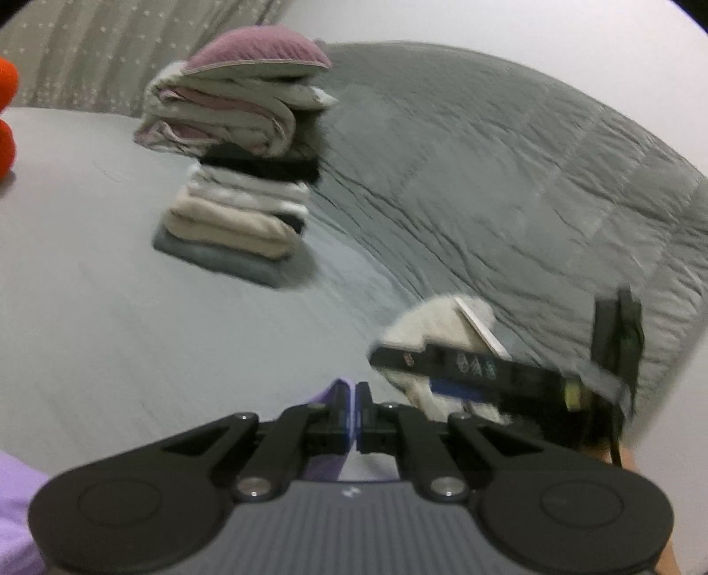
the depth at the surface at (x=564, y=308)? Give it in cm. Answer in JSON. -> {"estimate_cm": 49.1}
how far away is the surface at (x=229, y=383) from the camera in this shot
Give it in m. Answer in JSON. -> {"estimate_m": 0.292}
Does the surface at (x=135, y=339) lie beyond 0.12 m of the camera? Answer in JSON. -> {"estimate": true}
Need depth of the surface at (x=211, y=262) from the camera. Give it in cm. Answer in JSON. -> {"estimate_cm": 42.2}
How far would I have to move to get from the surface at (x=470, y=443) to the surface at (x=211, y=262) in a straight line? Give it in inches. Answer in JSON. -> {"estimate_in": 16.7}
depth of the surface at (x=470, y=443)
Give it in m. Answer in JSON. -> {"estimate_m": 0.075}
